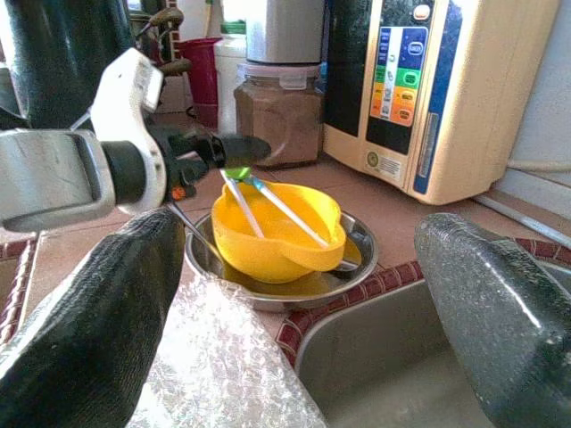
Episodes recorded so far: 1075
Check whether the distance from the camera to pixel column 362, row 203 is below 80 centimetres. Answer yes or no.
Yes.

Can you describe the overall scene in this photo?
A robot arm is reaching over a tiled counter beside a sink, where objects with long handles rest in a container on a round metal dish. Jars, a bucket and a boxy appliance stand behind it. Two dark gripper fingers frame the view, with some shiny, crinkled clear material between them at the bottom.

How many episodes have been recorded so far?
1075 episodes

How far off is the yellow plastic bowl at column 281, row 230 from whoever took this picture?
Roughly 33.9 centimetres.

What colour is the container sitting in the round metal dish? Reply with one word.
Yellow

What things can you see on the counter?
There is a yellow container in a metal dish, a clear jar of brown contents, a red bucket and a beige appliance with a colourful panel.

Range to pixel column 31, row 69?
Roughly 41.8 centimetres.

